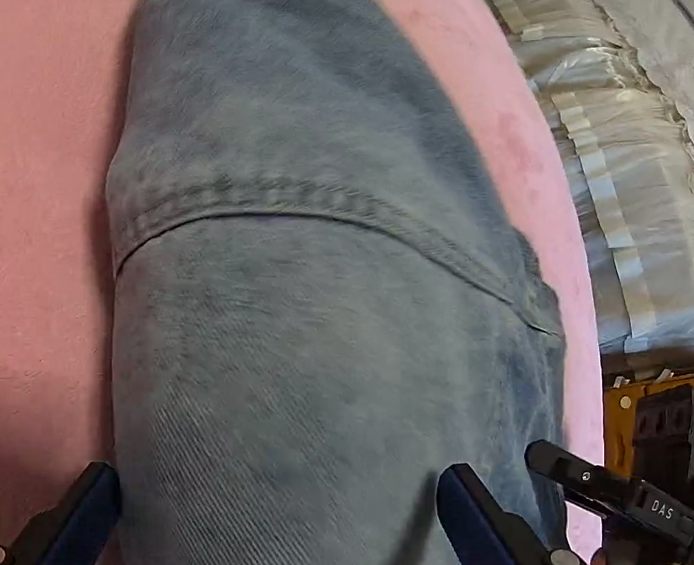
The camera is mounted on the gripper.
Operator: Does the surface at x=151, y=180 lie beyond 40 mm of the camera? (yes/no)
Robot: yes
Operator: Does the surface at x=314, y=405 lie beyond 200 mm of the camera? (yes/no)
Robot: no
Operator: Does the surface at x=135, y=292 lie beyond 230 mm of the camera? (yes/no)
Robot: no
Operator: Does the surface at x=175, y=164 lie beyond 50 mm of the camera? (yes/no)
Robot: yes
